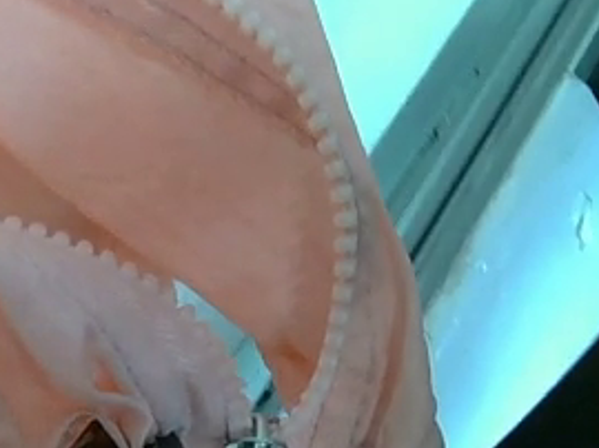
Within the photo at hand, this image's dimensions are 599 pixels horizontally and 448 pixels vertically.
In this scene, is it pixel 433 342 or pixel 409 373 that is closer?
pixel 409 373

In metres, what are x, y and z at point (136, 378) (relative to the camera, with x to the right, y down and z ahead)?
(-0.024, 0.022, 0.124)

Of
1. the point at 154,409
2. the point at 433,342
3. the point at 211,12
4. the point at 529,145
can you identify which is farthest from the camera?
the point at 529,145

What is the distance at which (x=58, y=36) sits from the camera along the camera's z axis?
15.4 cm

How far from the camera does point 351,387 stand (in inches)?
5.44

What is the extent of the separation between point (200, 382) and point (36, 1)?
0.074m

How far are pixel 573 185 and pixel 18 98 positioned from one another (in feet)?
0.742

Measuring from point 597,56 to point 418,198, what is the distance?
0.109m

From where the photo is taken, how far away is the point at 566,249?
32.1 centimetres

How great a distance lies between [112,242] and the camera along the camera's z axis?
0.545ft

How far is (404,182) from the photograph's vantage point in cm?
28.0

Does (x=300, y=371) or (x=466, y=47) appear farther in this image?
(x=466, y=47)

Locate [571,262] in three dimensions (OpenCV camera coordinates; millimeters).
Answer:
(93, 15, 320)

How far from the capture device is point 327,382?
137 millimetres

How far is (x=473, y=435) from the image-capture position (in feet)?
0.898

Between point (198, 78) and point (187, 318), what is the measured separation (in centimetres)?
4.3

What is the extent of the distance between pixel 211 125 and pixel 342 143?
0.080 feet

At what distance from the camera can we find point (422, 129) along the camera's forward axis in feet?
0.948

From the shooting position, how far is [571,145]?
0.331 metres

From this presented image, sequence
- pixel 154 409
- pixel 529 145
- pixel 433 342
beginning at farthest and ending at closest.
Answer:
1. pixel 529 145
2. pixel 433 342
3. pixel 154 409

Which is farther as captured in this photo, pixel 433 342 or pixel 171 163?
pixel 433 342

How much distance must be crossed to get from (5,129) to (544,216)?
0.688 feet

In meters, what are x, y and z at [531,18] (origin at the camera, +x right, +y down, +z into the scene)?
(0.080, -0.071, 0.337)
